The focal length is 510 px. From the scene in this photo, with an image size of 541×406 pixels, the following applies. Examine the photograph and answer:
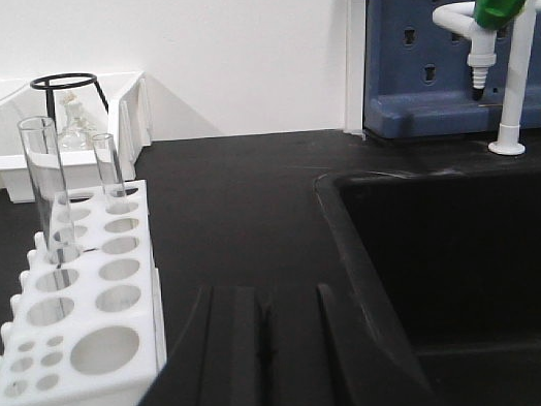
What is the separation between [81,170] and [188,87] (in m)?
0.254

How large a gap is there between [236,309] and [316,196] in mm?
508

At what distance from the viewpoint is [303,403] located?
7.9 centimetres

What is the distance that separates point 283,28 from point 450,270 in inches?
16.55

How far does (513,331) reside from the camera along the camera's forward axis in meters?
0.735

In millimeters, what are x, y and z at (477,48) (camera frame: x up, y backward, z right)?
(147, -487, 196)

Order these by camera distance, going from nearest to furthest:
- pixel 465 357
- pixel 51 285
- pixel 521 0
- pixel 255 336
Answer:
pixel 255 336
pixel 51 285
pixel 521 0
pixel 465 357

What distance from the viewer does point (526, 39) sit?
630 mm

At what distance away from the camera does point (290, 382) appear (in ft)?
0.274

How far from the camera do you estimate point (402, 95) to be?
2.556ft

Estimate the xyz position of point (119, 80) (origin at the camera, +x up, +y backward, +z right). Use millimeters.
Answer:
(185, -762, -227)

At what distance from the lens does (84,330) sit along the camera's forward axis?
0.251 m

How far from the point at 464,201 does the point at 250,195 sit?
0.271 metres

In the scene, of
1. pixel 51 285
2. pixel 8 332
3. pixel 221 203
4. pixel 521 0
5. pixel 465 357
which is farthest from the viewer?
pixel 465 357

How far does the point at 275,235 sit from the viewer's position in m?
0.527

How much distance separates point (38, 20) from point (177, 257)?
0.465m

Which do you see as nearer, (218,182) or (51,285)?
(51,285)

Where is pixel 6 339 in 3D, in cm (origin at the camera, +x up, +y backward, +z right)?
(-7.0, -26.5, -13.5)

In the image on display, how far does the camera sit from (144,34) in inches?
29.52

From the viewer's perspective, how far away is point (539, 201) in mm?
659

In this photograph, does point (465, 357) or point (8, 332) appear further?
point (465, 357)

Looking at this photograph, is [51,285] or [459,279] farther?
[459,279]

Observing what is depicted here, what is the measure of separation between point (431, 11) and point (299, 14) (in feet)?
0.616
